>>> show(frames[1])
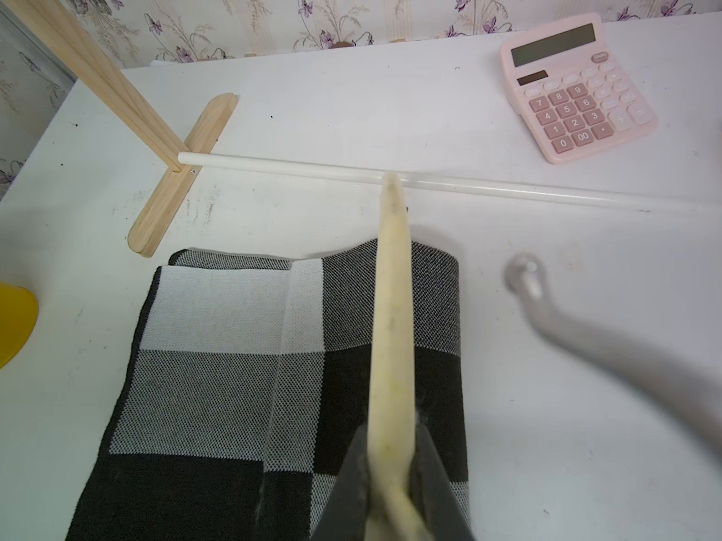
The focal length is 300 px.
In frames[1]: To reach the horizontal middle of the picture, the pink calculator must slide left.
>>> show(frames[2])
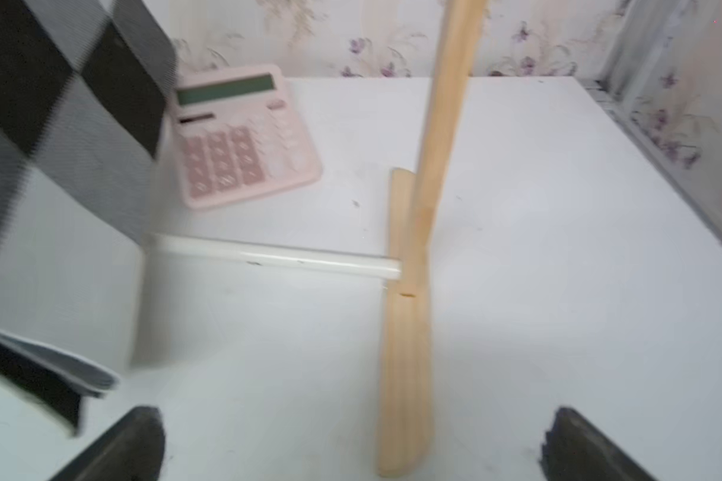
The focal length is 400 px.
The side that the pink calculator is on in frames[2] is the left.
